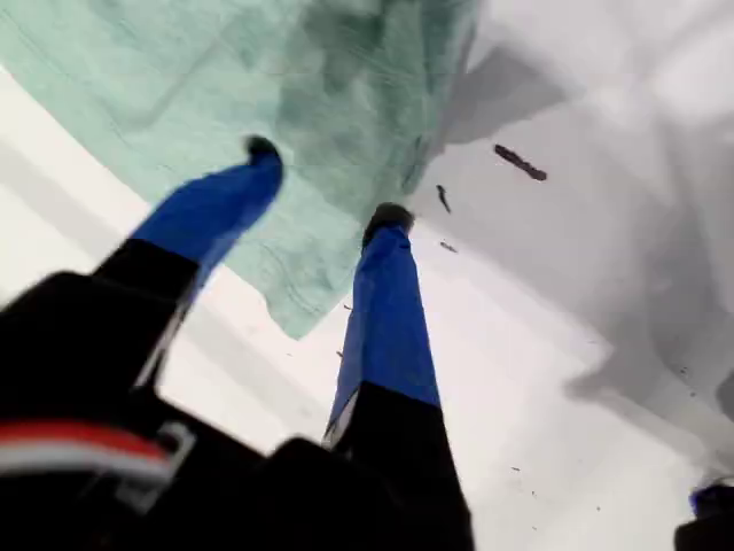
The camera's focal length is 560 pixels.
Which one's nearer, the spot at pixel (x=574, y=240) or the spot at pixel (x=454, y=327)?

the spot at pixel (x=574, y=240)

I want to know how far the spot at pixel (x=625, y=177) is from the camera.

16.1 cm

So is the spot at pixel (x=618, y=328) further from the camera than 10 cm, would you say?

yes

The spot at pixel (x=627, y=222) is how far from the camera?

16.7 cm

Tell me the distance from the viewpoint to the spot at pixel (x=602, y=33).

14.4 cm

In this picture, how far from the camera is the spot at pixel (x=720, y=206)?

15.3 cm

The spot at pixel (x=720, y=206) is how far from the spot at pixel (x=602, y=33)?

5.6 cm

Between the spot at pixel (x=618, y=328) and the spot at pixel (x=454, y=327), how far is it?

5.6 cm

